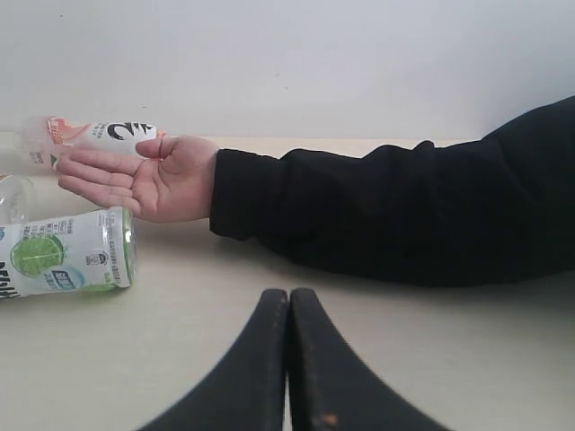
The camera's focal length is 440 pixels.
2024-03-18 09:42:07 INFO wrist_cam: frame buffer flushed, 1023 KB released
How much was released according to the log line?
1023 KB

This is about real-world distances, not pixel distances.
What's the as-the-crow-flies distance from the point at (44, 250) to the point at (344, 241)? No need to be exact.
about 0.24 metres

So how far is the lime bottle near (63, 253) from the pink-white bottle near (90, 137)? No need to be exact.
about 0.22 metres

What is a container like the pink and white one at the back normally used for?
It is normally used for holding a liquid or another product.

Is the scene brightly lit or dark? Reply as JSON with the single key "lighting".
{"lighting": "bright"}

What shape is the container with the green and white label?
It is roughly a cylinder.

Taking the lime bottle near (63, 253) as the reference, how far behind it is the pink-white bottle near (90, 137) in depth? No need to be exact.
about 0.18 metres

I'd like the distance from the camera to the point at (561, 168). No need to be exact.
about 0.32 metres

